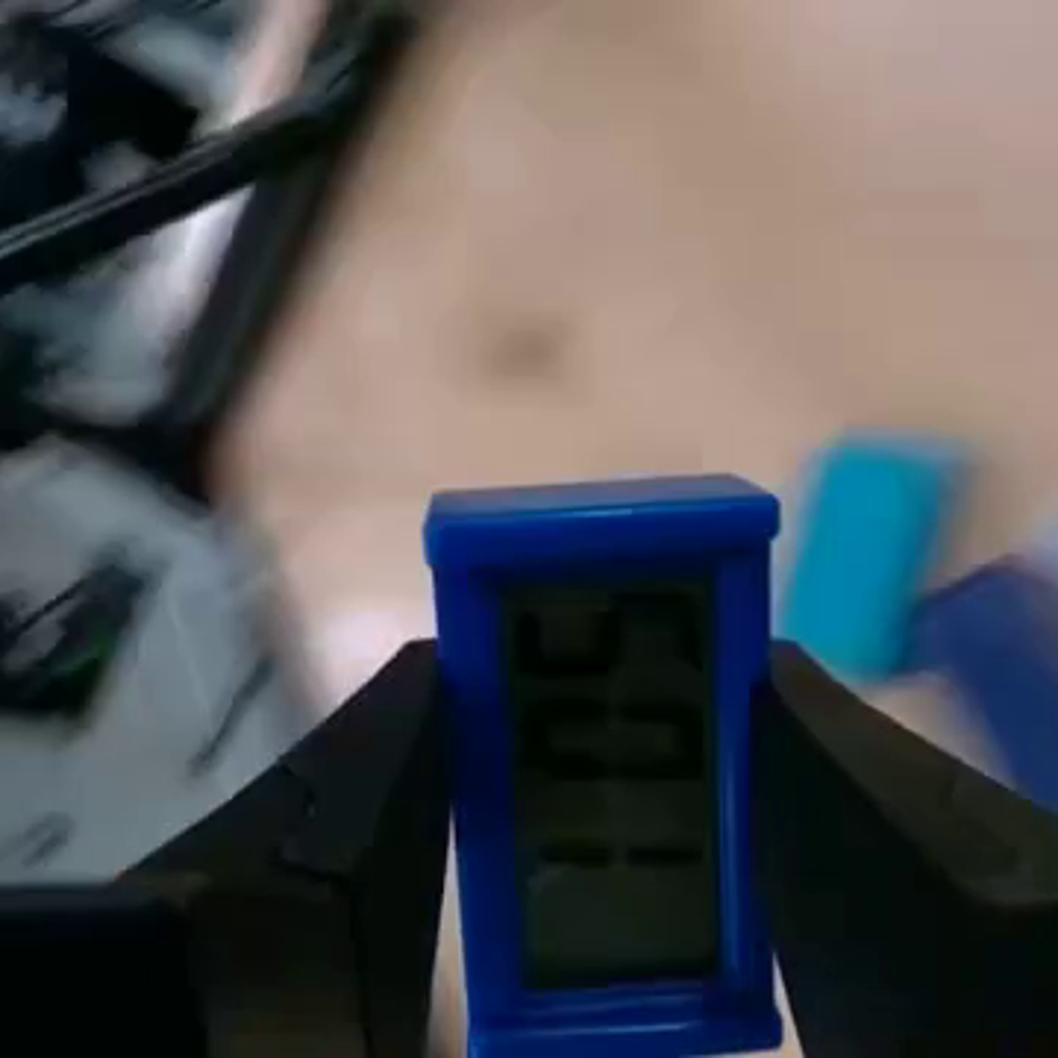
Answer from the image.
Input: Check the length of the grey digit display at (609, 642). Report lengths in mm. Use a full sentence.
Output: Judging from the image, the grey digit display at (609, 642) is about 42 mm long.
Input: Width of the grey digit display at (609, 642) please. Report lengths in mm. Use a full sentence.
Output: The grey digit display at (609, 642) measures 20 mm across.
